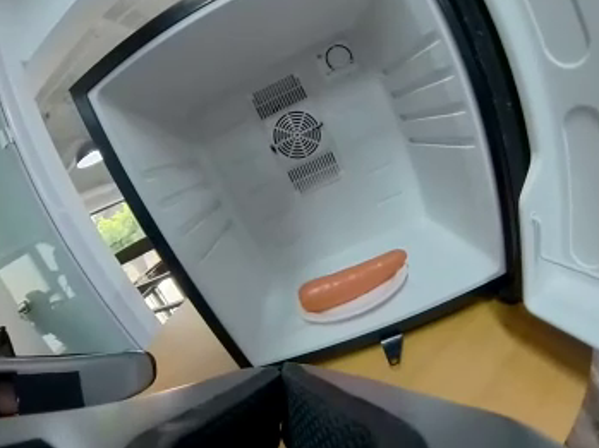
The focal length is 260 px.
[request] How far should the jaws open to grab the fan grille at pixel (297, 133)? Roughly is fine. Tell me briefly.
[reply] Looks like 3 inches.
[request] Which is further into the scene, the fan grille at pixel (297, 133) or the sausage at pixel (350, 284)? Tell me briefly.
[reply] The fan grille is the farther one.
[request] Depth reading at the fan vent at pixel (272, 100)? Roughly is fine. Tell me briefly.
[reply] 16 inches from the camera.
